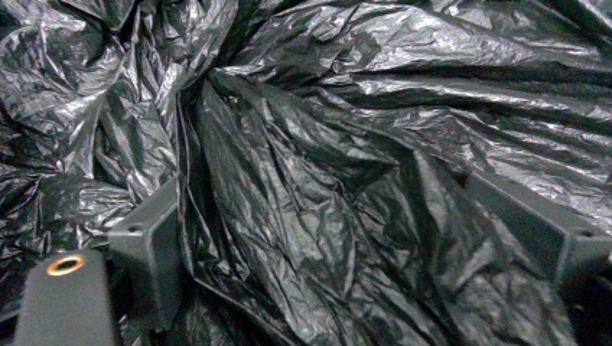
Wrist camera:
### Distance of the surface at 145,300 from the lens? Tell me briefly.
Seen from the camera, the surface at 145,300 lies at a depth of 70mm.

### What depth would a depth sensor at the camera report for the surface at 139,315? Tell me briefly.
The surface at 139,315 is at a depth of 71mm.

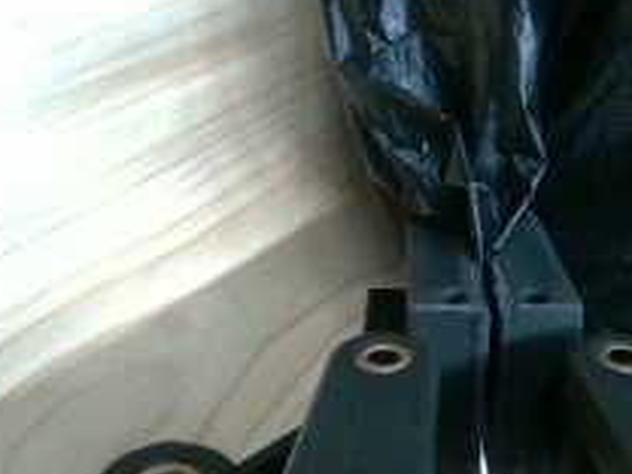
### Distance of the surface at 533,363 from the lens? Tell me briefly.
Seen from the camera, the surface at 533,363 lies at a depth of 79mm.

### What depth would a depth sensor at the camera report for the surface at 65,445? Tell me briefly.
The surface at 65,445 is at a depth of 97mm.

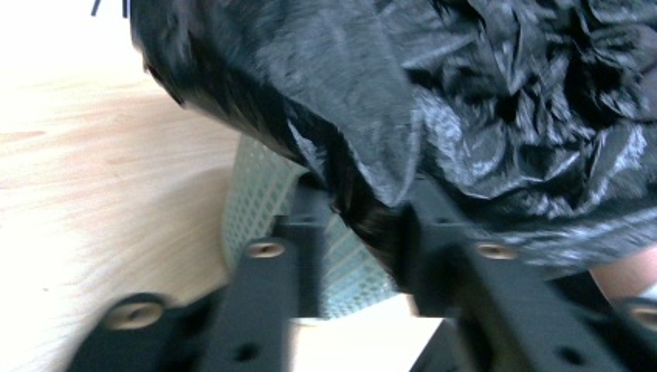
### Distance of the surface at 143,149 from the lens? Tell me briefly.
Seen from the camera, the surface at 143,149 lies at a depth of 365mm.

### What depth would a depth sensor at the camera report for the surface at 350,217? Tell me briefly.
The surface at 350,217 is at a depth of 99mm.

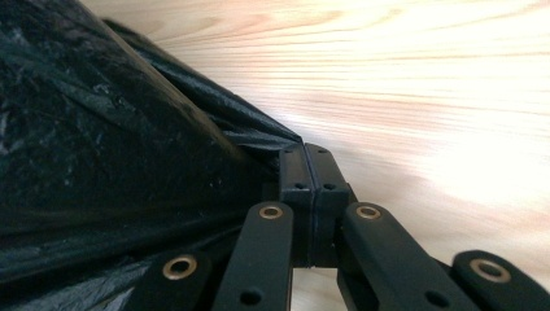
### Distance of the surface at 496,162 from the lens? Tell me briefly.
Seen from the camera, the surface at 496,162 lies at a depth of 114mm.

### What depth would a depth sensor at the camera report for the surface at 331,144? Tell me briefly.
The surface at 331,144 is at a depth of 139mm.

